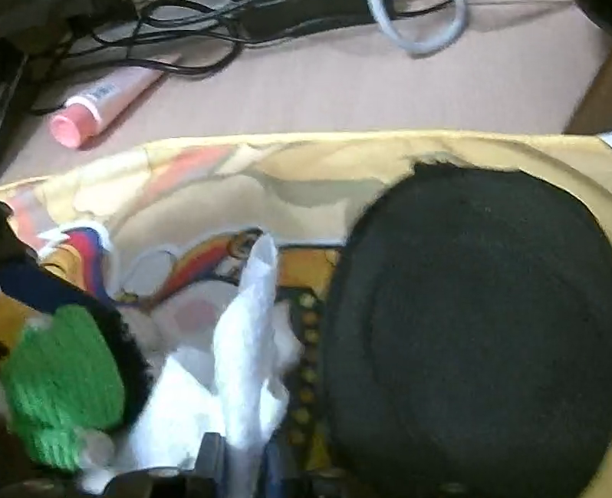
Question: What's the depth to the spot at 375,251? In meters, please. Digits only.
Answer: 0.186

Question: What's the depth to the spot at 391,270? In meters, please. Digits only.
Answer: 0.182

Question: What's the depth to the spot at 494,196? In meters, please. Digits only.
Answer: 0.196

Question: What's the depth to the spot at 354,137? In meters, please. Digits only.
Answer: 0.296

